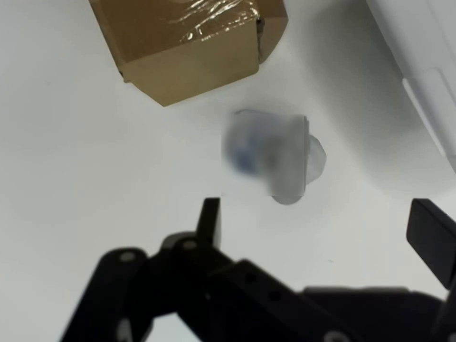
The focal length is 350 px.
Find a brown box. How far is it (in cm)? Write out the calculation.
Position in the image: (190, 45)
Opposite edges: (111, 52), (270, 52)
Apparent size = 270 − 111 = 159 px
Physical size ≈ 12.7 cm
Distance = focal length × physical size / apparent size = 350 × 12.7 / 159 = 28.0 cm
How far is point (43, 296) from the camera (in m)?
0.368
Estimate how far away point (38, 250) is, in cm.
35.4
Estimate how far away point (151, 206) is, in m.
0.349
